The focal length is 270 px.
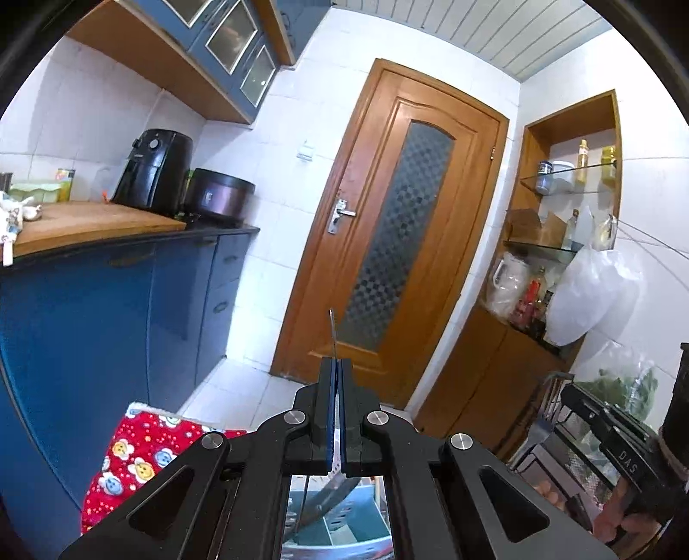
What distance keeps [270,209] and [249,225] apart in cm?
13.5

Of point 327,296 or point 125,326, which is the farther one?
point 327,296

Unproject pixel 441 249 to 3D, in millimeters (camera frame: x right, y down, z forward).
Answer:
(540, -240, 1317)

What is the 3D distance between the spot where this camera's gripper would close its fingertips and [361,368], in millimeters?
1413

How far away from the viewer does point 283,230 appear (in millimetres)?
1299

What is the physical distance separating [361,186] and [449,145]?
55.7 cm

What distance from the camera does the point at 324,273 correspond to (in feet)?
4.424

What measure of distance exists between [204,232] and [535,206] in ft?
5.076

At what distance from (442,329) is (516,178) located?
0.951 metres

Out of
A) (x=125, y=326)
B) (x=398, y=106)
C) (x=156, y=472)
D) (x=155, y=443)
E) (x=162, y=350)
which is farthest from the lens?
(x=398, y=106)

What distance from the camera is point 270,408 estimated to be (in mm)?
1219

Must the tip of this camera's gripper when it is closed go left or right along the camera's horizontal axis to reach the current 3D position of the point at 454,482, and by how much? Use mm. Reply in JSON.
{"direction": "right", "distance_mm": 31}

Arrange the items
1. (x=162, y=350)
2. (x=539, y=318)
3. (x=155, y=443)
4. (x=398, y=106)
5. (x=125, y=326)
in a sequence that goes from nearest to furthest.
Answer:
(x=155, y=443), (x=125, y=326), (x=162, y=350), (x=539, y=318), (x=398, y=106)

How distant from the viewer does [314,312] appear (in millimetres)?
1400

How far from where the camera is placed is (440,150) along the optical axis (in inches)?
46.82

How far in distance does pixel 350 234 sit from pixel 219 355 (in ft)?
3.183

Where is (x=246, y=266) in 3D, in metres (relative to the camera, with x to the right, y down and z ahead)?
(-0.488, -0.154, 1.341)

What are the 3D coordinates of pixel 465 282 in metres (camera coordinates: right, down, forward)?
(0.700, -0.071, 1.362)

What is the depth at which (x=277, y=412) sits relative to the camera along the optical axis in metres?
1.211

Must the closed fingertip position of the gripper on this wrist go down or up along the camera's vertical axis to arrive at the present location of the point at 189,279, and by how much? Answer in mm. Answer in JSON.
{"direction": "up", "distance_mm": 87}

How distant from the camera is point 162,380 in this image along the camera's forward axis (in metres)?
0.738

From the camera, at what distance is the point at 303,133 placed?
1171 mm

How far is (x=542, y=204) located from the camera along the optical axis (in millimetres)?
1060

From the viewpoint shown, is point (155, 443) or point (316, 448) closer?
point (316, 448)

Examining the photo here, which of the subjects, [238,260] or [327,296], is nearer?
[238,260]

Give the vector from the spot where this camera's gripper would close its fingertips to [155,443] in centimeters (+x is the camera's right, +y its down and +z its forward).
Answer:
(-26.9, 18.2, 14.5)

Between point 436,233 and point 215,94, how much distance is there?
1.244 meters
